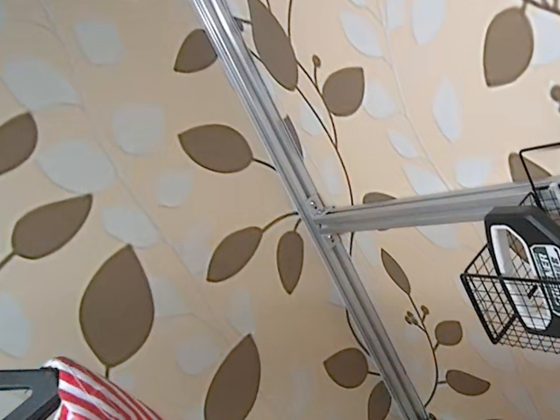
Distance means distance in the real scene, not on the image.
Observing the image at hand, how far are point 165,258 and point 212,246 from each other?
2.88 inches

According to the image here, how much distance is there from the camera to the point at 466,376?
90.1 centimetres

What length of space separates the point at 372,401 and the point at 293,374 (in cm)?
18.5

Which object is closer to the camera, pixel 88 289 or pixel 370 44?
pixel 370 44

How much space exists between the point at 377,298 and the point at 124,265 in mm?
410

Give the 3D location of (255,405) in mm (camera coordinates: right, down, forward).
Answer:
(-33, 303, 949)

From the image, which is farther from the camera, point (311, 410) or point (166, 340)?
point (311, 410)

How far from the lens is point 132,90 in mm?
909

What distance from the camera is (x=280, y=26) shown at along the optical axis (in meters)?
0.873

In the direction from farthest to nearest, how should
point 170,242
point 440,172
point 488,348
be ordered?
point 170,242 → point 488,348 → point 440,172

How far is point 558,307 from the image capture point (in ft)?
1.500

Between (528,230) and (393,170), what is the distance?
0.370m

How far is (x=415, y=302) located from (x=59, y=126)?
55.4 centimetres

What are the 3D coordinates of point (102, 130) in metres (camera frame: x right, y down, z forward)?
(-0.226, -0.096, 0.885)

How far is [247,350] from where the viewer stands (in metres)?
0.950

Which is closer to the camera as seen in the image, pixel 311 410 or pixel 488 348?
pixel 488 348

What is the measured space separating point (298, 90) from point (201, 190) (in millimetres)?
207

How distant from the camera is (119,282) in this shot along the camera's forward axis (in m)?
0.873

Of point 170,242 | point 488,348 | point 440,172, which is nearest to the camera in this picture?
point 440,172

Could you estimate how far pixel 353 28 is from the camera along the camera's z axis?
29.66 inches

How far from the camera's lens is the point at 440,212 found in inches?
29.47

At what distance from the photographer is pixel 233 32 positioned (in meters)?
0.962

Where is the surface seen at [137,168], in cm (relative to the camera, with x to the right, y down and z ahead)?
(-18.8, -4.9, 90.1)
